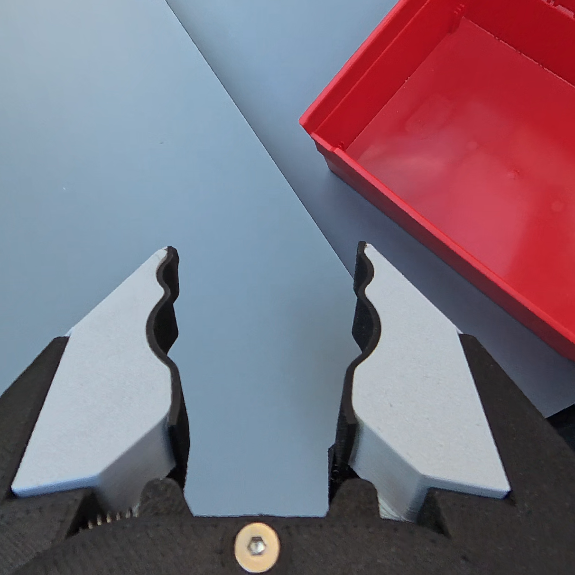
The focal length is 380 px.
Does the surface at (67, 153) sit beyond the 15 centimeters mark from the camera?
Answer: yes
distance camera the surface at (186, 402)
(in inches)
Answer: 11.0 inches
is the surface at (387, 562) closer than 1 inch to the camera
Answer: no
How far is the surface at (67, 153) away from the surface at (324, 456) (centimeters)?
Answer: 30.9 centimeters
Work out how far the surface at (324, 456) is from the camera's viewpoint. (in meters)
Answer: 0.261 meters
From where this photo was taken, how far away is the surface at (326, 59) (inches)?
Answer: 15.1 inches
